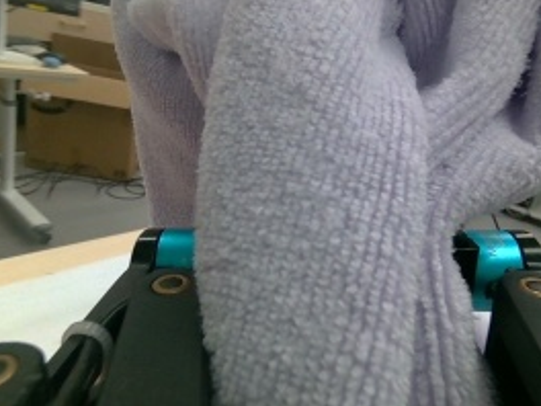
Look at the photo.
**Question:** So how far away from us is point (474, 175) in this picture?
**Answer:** 2.9 inches

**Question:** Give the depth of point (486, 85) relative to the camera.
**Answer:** 2.9 inches

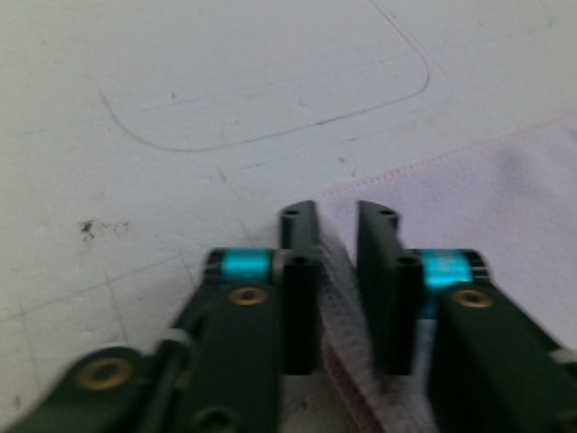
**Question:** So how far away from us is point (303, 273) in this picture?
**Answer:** 2.9 inches

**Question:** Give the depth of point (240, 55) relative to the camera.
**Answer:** 6.4 inches

